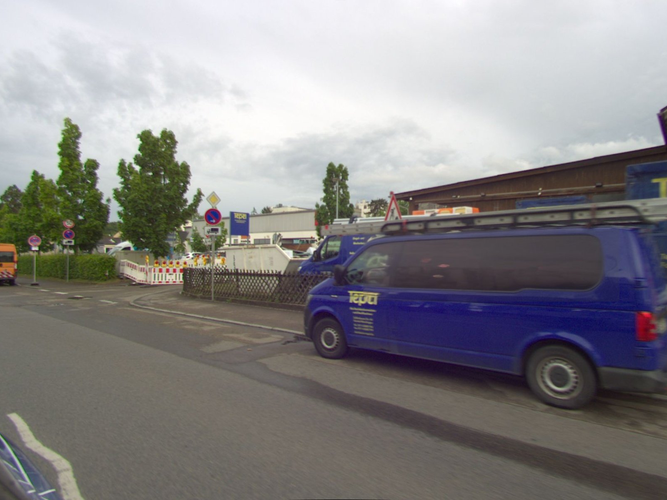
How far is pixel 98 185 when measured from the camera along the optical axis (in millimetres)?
29553

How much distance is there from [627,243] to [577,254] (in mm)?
449

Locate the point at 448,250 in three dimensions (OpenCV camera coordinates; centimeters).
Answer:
(148, 0, 529)

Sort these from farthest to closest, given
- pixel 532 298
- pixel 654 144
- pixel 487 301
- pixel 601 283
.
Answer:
pixel 654 144 → pixel 487 301 → pixel 532 298 → pixel 601 283

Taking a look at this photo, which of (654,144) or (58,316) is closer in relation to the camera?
(58,316)

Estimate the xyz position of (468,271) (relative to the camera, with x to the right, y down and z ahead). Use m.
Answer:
(1.66, 0.26, 5.09)

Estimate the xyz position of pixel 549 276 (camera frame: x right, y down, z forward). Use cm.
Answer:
(233, 28, 445)

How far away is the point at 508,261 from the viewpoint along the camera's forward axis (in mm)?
4771

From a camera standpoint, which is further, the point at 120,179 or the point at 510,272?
the point at 120,179

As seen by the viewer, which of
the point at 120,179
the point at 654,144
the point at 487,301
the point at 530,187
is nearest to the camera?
the point at 487,301

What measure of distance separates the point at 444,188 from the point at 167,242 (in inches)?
709

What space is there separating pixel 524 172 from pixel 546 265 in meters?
18.7

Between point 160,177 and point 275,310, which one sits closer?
point 275,310

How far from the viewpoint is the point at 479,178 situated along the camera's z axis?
2266 cm

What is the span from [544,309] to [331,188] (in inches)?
1381

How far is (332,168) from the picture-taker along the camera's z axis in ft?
125

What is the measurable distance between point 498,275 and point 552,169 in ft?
60.6

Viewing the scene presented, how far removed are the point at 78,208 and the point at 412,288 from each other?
28.5 metres

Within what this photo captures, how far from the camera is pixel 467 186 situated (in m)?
23.3

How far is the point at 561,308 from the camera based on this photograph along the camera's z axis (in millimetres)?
4324

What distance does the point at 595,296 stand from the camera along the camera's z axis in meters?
4.11

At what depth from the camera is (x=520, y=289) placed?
460 cm

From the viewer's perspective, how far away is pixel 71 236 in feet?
88.5
